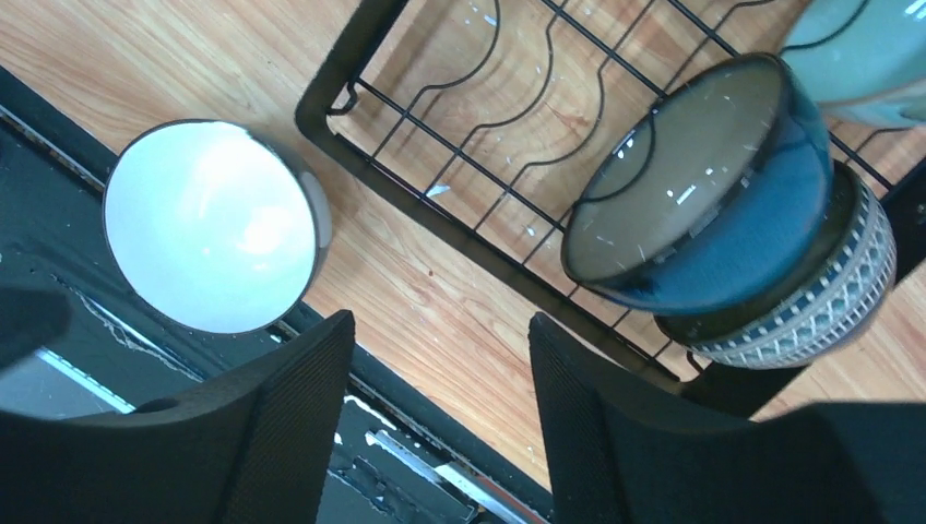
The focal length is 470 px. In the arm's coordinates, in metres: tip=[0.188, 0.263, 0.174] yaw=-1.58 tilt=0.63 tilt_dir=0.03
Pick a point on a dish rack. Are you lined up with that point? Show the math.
Dish rack: pixel (458, 79)
Where the gripper would land, going straight down: (457, 234)
Error right in the image ≈ 0.000 m
Error up in the image ≈ 0.091 m
Image right, in the arm's axes = (cos(yaw), sin(yaw)) = (cos(-1.58), sin(-1.58)) = (-0.009, -1.000)
Image up, in the arm's axes = (-sin(yaw), cos(yaw)) = (1.000, -0.009)
Move = error right × image right + error up × image up = 0.000 × (-0.009, -1.000) + 0.091 × (1.000, -0.009) = (0.091, -0.001) m
Goal = tip + move = (0.188, 0.263) + (0.091, -0.001) = (0.279, 0.262) m
Distance to move = √(0.091² + (-0.001)²) = 0.091 m
Lined up (within 0.02 m)? 0.091 ≥ 0.02, so no
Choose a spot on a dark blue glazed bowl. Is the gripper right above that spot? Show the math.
Dark blue glazed bowl: pixel (722, 245)
Where the gripper would land, going straight down: (457, 234)
Error right in the image ≈ 0.098 m
Error up in the image ≈ 0.020 m (as if seen from straight overhead; perspective puts the point's pixel below the landing spot)
Image right, in the arm's axes = (cos(yaw), sin(yaw)) = (cos(-1.58), sin(-1.58)) = (-0.009, -1.000)
Image up, in the arm's axes = (-sin(yaw), cos(yaw)) = (1.000, -0.009)
Move = error right × image right + error up × image up = 0.098 × (-0.009, -1.000) + 0.020 × (1.000, -0.009) = (0.019, -0.098) m
Goal = tip + move = (0.188, 0.263) + (0.019, -0.098) = (0.207, 0.165) m
Distance to move = √(0.019² + (-0.098)²) = 0.100 m
Lined up (within 0.02 m)? 0.100 ≥ 0.02, so no
